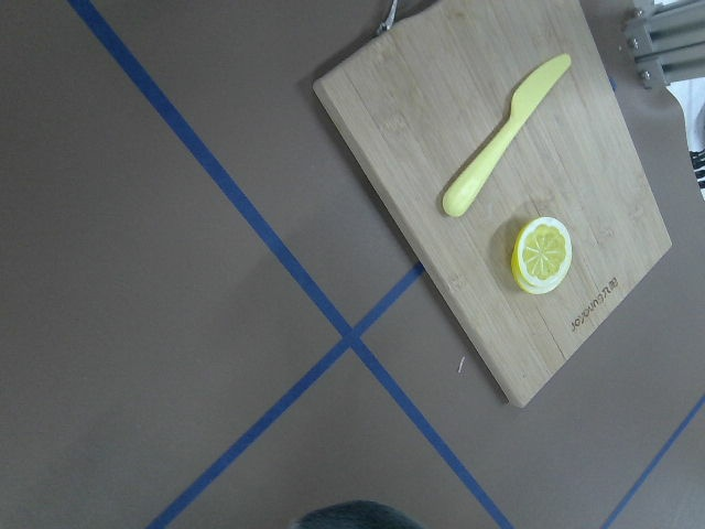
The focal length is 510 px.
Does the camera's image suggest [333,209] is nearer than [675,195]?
Yes

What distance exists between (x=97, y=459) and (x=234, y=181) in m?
0.202

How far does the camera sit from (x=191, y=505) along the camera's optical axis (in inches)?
14.26

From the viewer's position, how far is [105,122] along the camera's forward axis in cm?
30.7

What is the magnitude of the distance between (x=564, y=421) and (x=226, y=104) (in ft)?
1.421

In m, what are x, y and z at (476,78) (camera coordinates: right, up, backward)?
(0.095, 0.145, -0.395)

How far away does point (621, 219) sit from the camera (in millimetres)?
488

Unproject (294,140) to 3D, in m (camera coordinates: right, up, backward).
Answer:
(-0.041, 0.088, -0.357)

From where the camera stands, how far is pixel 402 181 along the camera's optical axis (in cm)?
38.1

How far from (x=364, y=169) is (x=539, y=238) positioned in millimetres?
158

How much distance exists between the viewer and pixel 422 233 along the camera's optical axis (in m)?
0.394

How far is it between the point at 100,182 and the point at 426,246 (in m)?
0.230

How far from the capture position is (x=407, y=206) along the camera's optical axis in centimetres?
38.5

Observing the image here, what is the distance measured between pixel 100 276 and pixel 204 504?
0.585ft

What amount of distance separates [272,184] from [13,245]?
6.26 inches

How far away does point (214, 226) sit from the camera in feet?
1.124

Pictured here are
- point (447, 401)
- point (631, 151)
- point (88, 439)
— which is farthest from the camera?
point (631, 151)

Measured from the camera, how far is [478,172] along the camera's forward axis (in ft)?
1.307

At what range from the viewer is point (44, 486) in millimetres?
320

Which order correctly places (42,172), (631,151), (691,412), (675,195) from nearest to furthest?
(42,172) → (631,151) → (675,195) → (691,412)

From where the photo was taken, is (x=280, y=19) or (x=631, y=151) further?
(x=631, y=151)

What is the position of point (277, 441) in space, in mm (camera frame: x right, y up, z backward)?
(-57, -130, -384)
